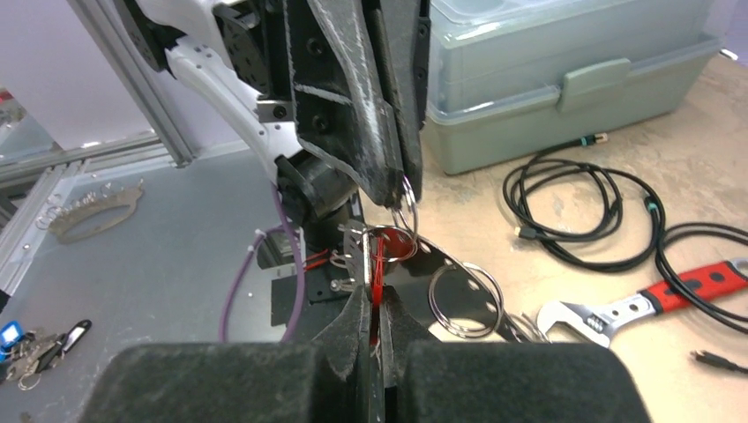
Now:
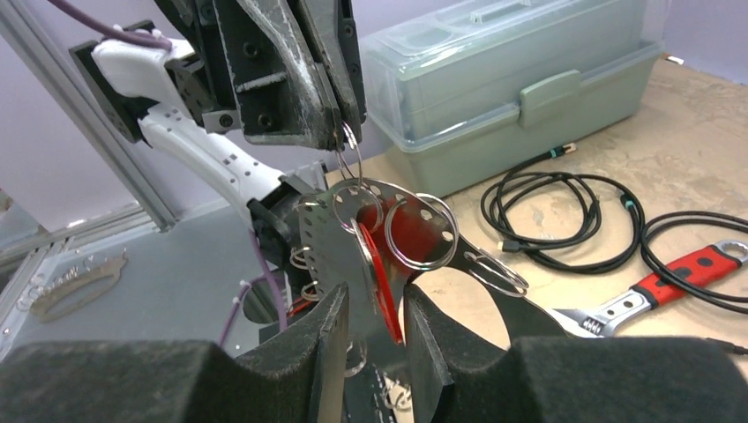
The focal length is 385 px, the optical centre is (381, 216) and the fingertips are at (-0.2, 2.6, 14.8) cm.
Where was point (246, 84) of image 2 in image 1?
[306, 87]
